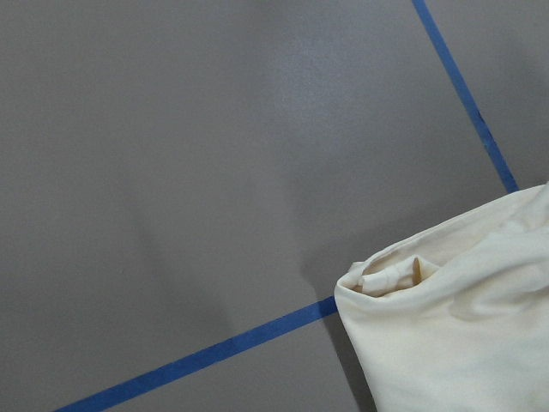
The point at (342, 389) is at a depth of 240 millimetres.
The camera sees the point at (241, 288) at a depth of 244 millimetres.
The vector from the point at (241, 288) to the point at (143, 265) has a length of 60 millimetres.
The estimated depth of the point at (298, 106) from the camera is 274 millimetres.
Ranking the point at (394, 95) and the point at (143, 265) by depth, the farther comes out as the point at (394, 95).
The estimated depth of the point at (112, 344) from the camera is 228 millimetres.
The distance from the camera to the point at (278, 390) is 235 millimetres.
